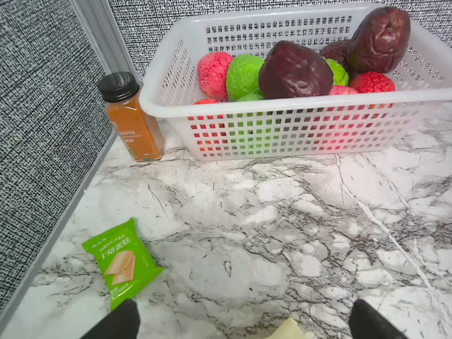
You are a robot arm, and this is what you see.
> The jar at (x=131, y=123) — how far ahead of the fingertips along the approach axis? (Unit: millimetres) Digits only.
210
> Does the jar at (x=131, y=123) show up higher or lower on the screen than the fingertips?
higher
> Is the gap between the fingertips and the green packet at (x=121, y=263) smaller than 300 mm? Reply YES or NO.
YES
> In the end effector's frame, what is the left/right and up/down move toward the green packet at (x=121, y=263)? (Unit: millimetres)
left by 117, then down by 73
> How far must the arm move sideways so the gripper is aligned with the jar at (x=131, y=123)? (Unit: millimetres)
left by 133
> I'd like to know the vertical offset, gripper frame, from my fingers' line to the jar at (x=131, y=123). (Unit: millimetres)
up by 32
